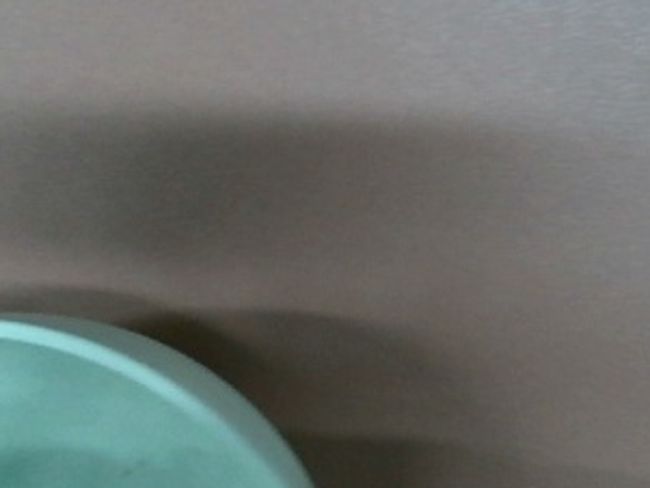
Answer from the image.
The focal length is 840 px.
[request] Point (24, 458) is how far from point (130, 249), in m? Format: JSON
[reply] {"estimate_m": 0.056}
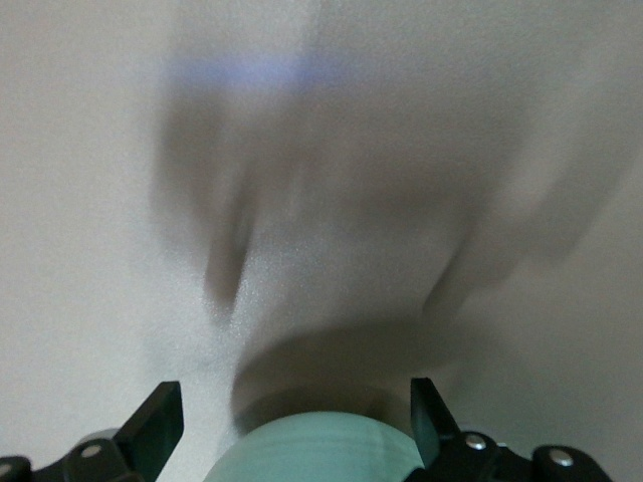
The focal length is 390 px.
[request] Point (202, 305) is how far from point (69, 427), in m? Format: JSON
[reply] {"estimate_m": 0.116}
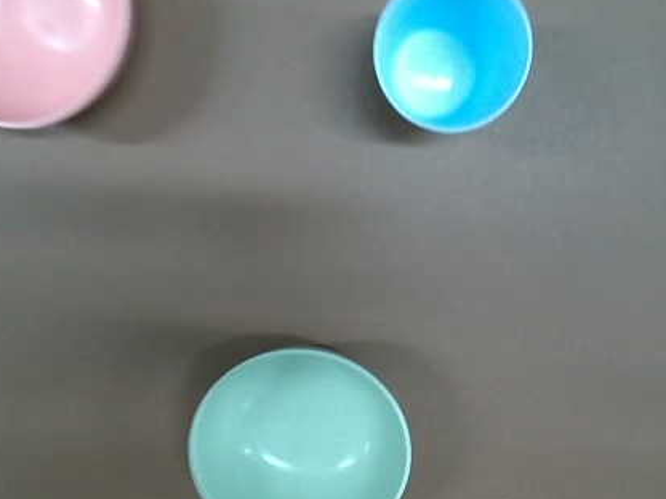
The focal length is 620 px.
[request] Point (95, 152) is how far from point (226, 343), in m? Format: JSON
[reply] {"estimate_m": 0.149}
